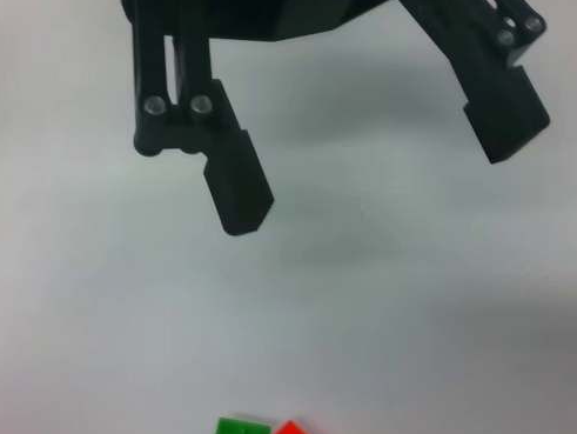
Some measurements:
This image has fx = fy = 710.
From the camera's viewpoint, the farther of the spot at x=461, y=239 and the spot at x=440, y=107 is the spot at x=440, y=107.
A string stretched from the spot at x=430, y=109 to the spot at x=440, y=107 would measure 0.4 cm.
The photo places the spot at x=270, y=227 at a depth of 28.0 cm.
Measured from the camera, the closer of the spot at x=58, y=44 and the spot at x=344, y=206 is the spot at x=344, y=206.
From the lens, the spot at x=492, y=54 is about 20.2 cm away.
